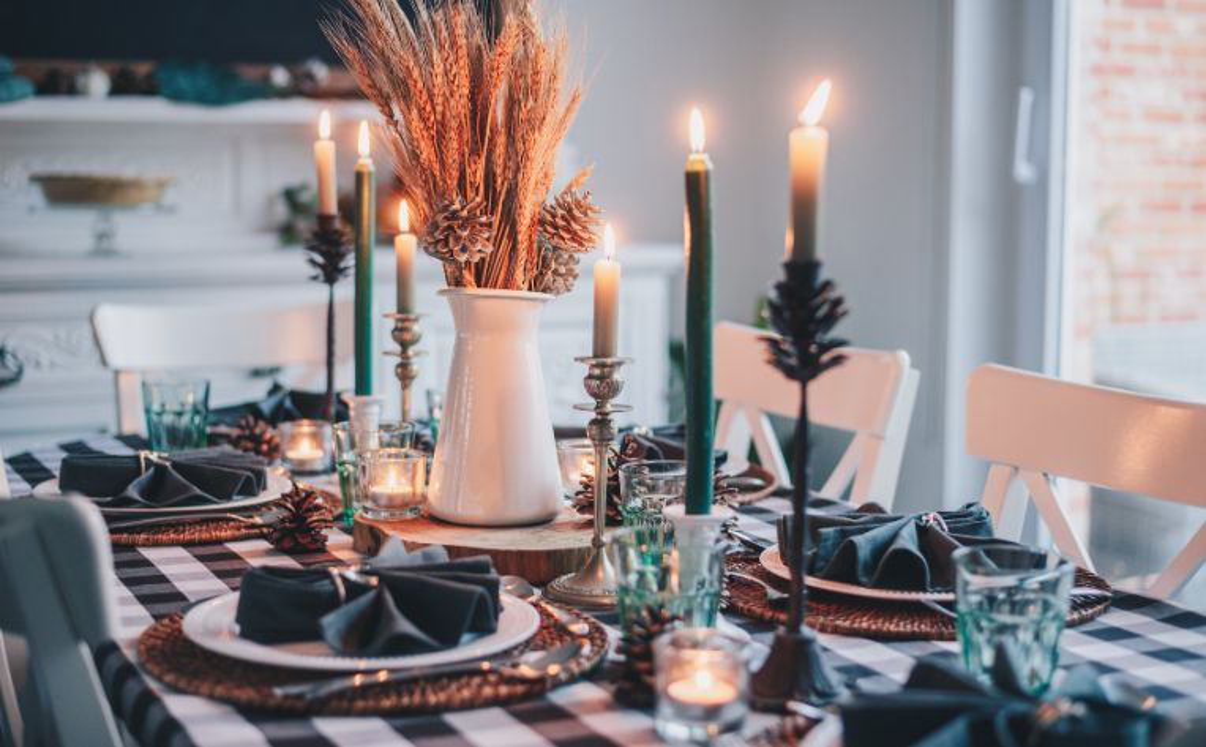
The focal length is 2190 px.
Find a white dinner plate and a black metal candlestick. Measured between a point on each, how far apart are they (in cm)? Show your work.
White dinner plate: at (322, 657), depth ~ 160.8 cm
Black metal candlestick: at (801, 364), depth ~ 157.6 cm
Offset in the image plane ~ 41.0 cm
Depth offset = 160.8 - 157.6 = 3.2 cm
Straight-line distance = sqrt(offset in the image plane**2 + depth offset**2) = sqrt(41.0**2 + 3.2**2) = 41.1 cm
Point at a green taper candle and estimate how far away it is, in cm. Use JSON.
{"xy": [698, 324], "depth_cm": 165.1}
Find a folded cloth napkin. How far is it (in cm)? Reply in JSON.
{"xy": [374, 604], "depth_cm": 165.2}
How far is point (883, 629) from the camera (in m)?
1.73
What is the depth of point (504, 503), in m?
2.00
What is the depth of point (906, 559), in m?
1.82
